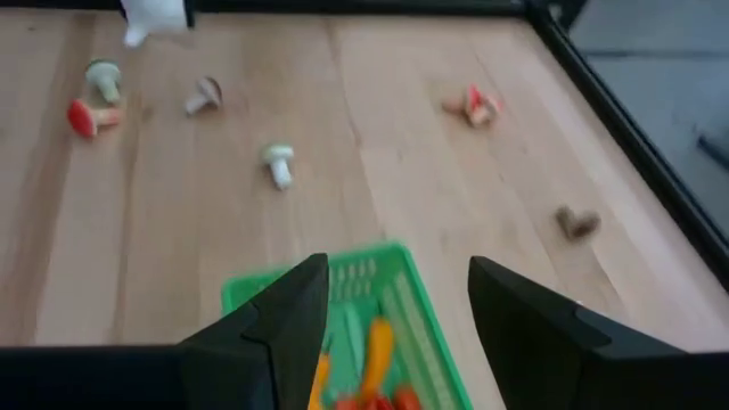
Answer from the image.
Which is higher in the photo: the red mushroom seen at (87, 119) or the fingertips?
the red mushroom seen at (87, 119)
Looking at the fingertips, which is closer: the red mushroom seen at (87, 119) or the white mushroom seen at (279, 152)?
white mushroom
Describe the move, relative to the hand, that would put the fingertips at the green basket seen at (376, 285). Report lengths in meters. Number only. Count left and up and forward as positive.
0.005, -0.085, 0.126
